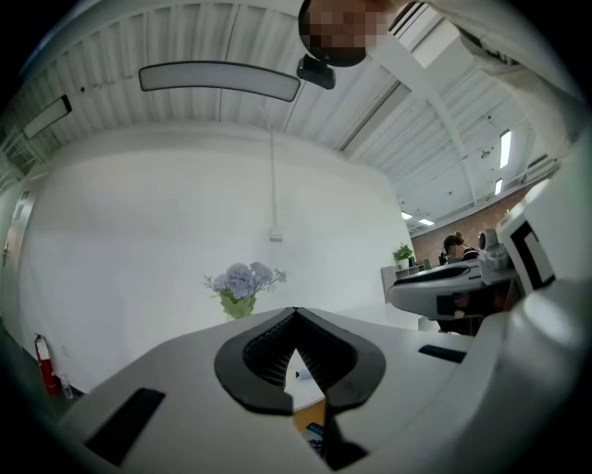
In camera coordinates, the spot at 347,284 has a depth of 105 centimeters.
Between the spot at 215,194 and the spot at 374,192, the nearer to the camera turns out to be the spot at 215,194.
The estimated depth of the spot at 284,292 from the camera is 85 centimeters.
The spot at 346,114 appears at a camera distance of 117 centimeters.
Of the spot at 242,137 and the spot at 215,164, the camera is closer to the spot at 215,164.
